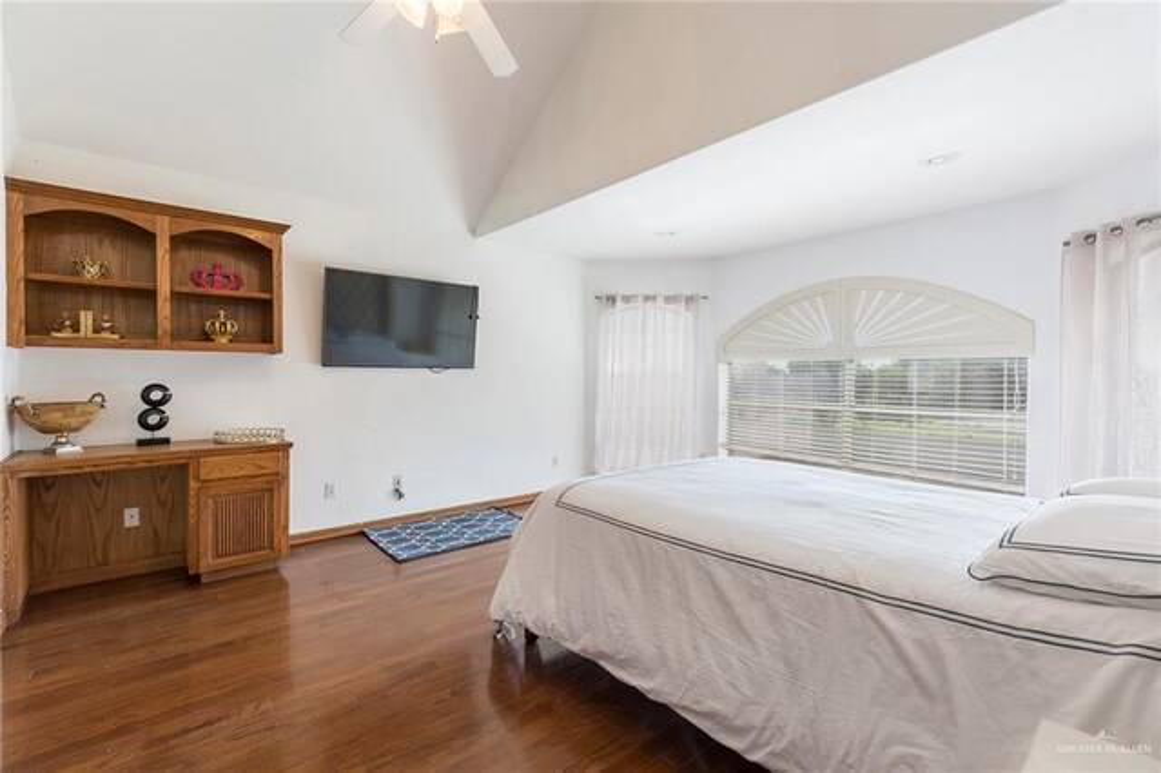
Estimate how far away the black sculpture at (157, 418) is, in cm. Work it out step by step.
Edge pixels: (156, 382), (152, 445)
True span ≈ 38.7 cm
Apparent span = √((156 − 152)² + (445 − 382)²) = 63 px
Focal length ≈ 520 px
Distance = focal length × true span / apparent span = 520 × 38.7 / 63 = 319.4 cm
